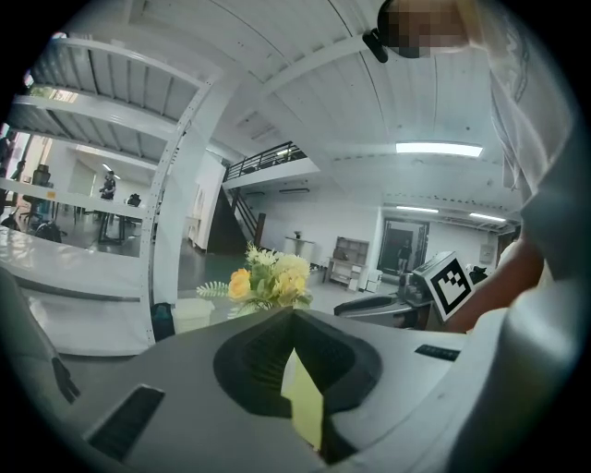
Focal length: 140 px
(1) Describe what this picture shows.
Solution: A fisheye view of a bright indoor space with a bouquet of yellow and white flowers ahead of a gripper, tall metal shelving on the left and a person on the right.
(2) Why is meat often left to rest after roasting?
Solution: To help it keep its juices
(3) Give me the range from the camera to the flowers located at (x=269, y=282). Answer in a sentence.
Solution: From the lens, the flowers located at (x=269, y=282) are about 0.22 meters away.
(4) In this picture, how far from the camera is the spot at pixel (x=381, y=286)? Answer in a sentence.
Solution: The camera's distance to the spot at pixel (x=381, y=286) comes out to 3.87 meters.
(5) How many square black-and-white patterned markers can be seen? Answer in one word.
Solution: One
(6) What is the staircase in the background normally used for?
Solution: Moving between floors
